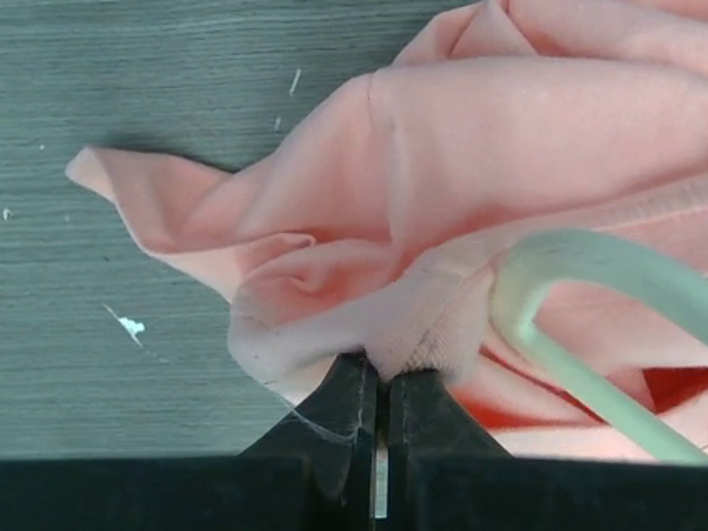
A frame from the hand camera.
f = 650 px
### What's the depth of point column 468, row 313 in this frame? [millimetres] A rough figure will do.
134

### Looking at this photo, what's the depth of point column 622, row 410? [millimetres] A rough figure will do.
166

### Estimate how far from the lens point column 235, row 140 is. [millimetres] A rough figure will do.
264

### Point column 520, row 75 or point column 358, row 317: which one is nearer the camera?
point column 358, row 317

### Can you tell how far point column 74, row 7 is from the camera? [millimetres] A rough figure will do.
255

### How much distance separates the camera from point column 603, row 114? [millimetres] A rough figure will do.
188

